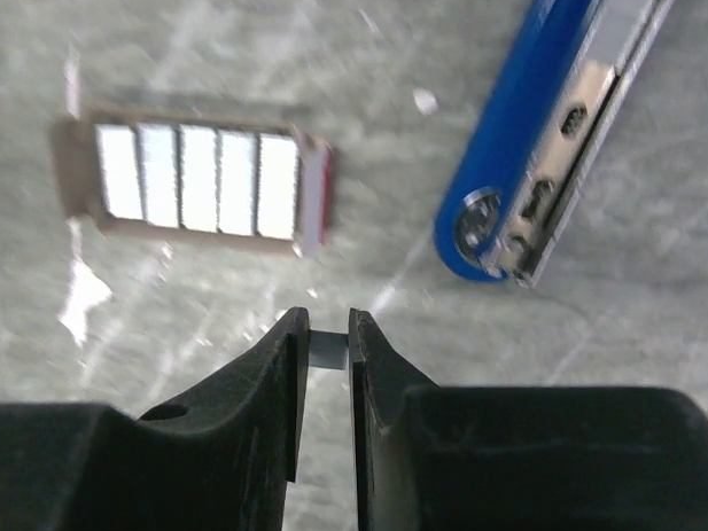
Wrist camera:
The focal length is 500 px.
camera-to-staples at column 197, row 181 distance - 17 centimetres.
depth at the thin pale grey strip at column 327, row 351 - 16 centimetres.
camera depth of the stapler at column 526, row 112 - 15 centimetres.
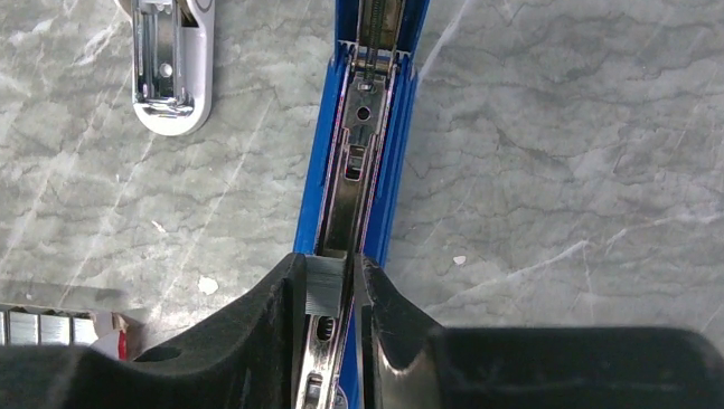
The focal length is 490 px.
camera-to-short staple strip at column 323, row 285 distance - 15 centimetres.
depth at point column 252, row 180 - 18 centimetres.
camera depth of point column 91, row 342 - 19 centimetres.
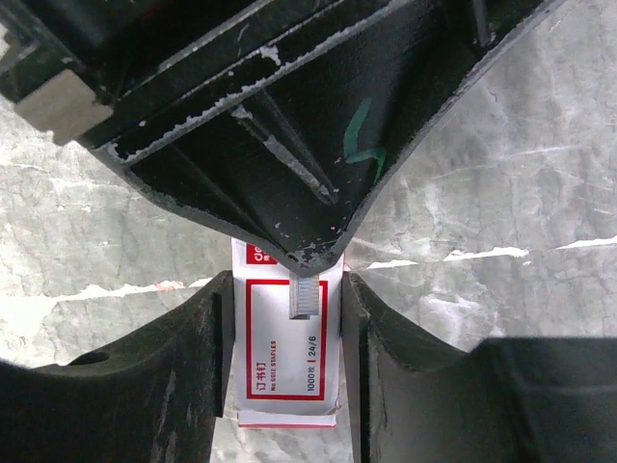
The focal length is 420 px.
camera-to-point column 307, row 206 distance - 10 centimetres.
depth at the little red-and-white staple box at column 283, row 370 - 14 centimetres.
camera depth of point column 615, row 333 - 16 centimetres.
